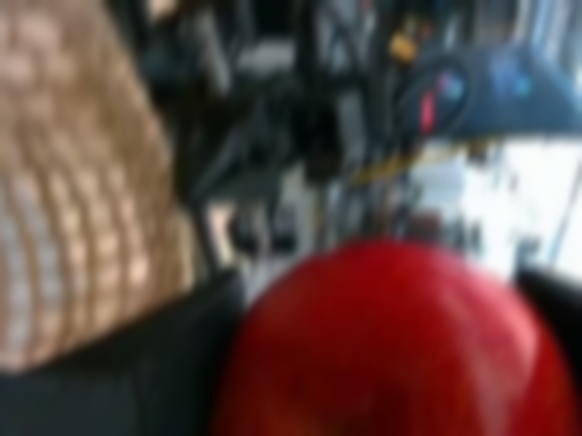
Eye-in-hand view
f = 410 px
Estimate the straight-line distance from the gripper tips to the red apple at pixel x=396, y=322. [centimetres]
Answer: 3.6 centimetres
